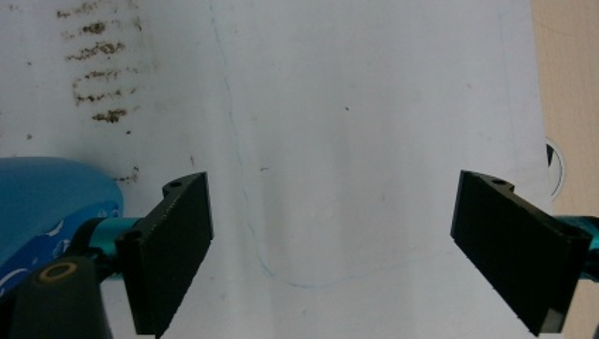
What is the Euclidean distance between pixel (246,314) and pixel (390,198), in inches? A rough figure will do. 4 inches.
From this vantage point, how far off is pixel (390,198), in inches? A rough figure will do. 7 inches.
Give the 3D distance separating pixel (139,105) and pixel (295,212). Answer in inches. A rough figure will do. 4 inches.
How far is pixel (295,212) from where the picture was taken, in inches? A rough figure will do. 7 inches.
